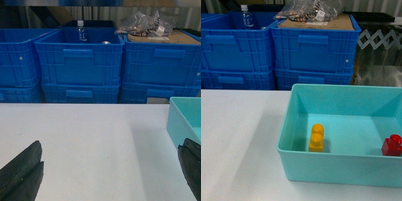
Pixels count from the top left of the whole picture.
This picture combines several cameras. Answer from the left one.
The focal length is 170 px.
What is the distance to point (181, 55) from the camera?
60.0 centimetres

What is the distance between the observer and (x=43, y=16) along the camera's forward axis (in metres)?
1.31

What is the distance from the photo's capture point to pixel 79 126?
514mm

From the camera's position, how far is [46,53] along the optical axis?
0.60 meters

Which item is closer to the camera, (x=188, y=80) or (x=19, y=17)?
(x=188, y=80)

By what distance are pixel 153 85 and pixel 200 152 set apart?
2.029ft

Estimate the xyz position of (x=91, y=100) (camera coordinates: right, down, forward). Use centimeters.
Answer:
(-3.4, 0.1, 68.3)

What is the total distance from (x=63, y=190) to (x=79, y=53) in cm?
42.0

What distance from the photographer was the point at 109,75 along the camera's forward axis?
2.087 feet

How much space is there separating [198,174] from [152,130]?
43.0cm

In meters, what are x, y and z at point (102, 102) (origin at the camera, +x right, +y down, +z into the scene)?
(0.008, 0.008, 0.687)

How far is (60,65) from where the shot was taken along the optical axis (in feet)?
2.04

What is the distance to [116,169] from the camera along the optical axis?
1.237 ft

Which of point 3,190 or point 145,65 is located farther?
point 145,65

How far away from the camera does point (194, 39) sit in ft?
2.43

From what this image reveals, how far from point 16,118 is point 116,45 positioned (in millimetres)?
409

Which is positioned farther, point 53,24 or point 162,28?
point 53,24

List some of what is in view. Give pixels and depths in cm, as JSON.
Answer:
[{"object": "stacked ribbed blue crates", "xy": [79, 63], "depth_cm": 61.1}]
